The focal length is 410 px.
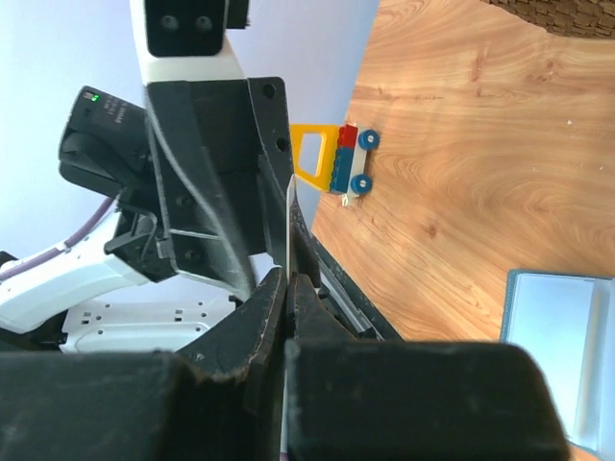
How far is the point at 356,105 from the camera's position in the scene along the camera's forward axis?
682 mm

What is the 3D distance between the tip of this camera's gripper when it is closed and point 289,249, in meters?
0.024

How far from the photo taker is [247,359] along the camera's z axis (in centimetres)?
7.1

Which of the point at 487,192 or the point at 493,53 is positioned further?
the point at 493,53

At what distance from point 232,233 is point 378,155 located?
0.422 meters

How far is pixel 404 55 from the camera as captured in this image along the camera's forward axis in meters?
0.556

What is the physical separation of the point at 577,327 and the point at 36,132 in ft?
2.478

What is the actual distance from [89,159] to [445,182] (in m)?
0.321

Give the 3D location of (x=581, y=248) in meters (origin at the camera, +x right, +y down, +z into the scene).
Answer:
(0.180, 0.012, 0.270)

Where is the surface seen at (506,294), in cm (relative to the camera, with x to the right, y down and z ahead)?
(15.1, 4.8, 31.2)

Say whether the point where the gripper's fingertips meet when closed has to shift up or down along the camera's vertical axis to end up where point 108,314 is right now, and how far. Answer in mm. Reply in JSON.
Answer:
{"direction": "down", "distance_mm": 80}

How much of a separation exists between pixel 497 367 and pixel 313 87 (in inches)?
29.47

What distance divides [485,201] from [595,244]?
0.108 m

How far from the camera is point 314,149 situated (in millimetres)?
599

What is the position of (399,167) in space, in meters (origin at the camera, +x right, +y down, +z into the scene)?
(0.114, -0.078, 0.511)

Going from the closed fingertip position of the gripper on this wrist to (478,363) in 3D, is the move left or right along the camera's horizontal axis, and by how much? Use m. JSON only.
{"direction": "right", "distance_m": 0.020}

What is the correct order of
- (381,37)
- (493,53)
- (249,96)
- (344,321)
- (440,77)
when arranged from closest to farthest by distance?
(249,96) → (493,53) → (440,77) → (344,321) → (381,37)

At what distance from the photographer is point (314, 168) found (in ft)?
1.984

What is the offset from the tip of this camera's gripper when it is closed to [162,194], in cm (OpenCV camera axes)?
(-6.8, -3.6, 6.2)

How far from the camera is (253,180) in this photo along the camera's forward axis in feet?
0.678

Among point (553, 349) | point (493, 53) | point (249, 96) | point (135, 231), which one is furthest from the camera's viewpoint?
point (493, 53)

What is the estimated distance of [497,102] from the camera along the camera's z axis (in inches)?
14.60

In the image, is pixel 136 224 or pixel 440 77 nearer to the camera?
pixel 136 224

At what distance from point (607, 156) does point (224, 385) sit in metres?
0.307

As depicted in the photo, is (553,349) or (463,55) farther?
(463,55)

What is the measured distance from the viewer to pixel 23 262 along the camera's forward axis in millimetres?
406

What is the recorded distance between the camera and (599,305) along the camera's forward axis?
0.786 ft
